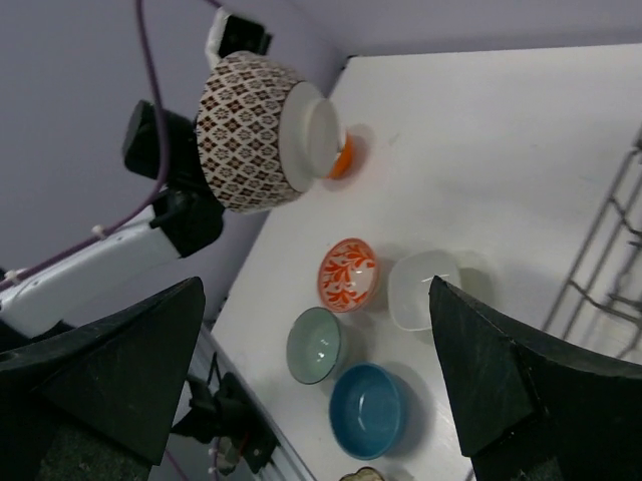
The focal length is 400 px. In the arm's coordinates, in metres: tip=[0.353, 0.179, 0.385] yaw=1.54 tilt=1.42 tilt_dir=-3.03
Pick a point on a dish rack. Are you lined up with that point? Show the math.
Dish rack: at (596, 311)
Spot straight below the gripper: (580, 388)
Gap right in the picture ≈ 0.034 m
Gap up in the picture ≈ 0.072 m
Picture right, in the arm's axes = (cos(yaw), sin(yaw)) = (cos(1.54), sin(1.54)) = (0.031, 1.000)
Picture up, in the arm's axes = (-sin(yaw), cos(yaw)) = (-1.000, 0.031)
Move = gap right × picture right + gap up × picture up = 0.034 × (0.031, 1.000) + 0.072 × (-1.000, 0.031) = (-0.071, 0.036) m
Target = tip + move = (0.353, 0.179) + (-0.071, 0.036) = (0.282, 0.215) m
Length of the move = √((-0.071)² + 0.036²) = 0.080 m
Lined up (within 0.02 m)? 0.080 ≥ 0.02, so no
